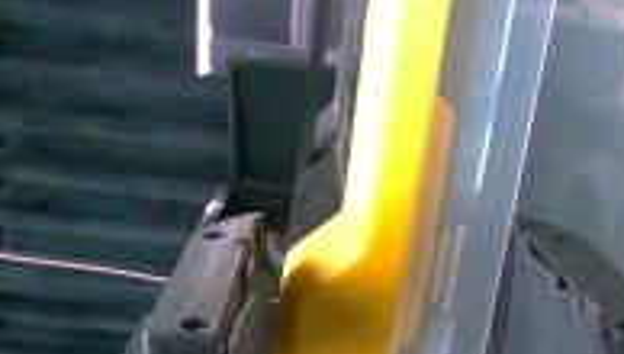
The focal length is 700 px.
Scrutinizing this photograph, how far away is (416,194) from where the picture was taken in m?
0.093

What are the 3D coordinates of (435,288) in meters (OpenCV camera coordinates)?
(0.018, 0.016, 0.099)

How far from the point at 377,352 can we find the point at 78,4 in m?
1.962

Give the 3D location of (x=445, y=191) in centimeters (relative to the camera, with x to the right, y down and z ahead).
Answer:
(1.8, 0.2, 9.5)

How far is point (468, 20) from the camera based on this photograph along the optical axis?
90mm

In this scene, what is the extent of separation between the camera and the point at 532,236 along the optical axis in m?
0.094

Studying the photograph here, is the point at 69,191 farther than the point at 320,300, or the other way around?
the point at 69,191

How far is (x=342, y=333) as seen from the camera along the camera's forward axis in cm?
9.8

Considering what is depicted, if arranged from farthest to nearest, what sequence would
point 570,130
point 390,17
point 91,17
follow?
point 91,17, point 570,130, point 390,17

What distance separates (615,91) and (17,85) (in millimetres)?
2019

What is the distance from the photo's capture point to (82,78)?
6.335 ft

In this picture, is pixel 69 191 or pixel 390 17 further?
pixel 69 191

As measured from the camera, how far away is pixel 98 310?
6.740 ft

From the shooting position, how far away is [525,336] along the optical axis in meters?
0.091

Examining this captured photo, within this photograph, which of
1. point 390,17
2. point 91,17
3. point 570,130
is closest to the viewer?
point 390,17

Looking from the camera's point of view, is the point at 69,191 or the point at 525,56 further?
the point at 69,191

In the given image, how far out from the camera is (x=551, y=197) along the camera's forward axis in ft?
0.340

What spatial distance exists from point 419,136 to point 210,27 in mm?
1687

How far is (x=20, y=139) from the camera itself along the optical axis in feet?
6.421

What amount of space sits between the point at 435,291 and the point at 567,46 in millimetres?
45

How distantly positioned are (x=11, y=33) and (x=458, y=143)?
2025mm

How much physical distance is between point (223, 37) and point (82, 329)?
98.7 cm

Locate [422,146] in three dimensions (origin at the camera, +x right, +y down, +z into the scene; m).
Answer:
(0.014, -0.004, 0.092)
